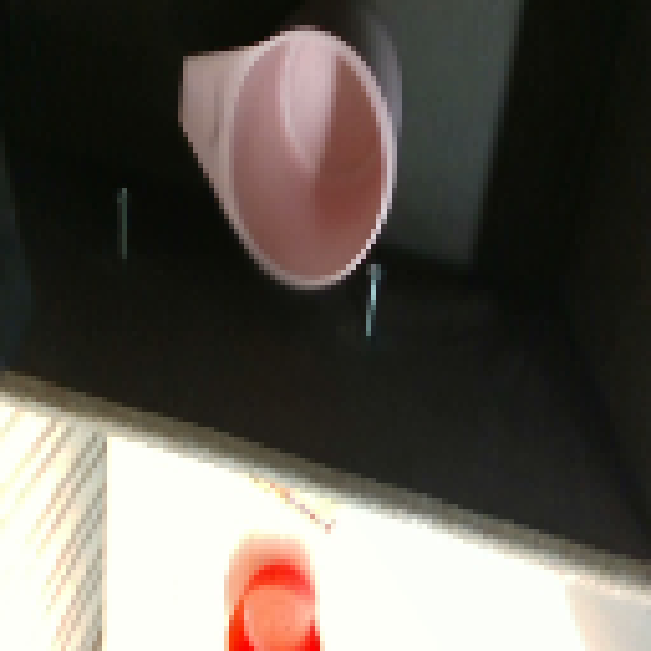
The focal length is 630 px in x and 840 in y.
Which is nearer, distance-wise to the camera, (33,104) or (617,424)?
(617,424)

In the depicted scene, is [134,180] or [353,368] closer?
[353,368]

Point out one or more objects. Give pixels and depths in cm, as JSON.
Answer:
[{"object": "pink mug", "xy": [302, 155], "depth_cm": 37.8}]

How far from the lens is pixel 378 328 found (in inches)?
12.35

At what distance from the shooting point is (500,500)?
0.232 metres

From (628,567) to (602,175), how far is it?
0.577 feet

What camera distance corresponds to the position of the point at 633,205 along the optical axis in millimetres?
298

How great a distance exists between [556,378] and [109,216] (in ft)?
0.815

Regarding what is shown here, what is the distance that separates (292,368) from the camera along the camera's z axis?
0.893 ft

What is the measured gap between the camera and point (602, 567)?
8.57 inches

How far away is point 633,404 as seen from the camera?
27.4cm

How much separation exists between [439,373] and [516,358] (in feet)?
0.163

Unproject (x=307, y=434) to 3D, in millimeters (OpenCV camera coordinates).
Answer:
(-7, 32, 240)

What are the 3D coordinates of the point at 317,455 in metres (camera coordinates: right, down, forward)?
(-0.003, 0.036, 0.232)

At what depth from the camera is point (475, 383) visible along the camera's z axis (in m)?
0.290

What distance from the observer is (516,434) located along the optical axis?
0.872 feet

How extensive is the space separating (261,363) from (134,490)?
25.5 centimetres
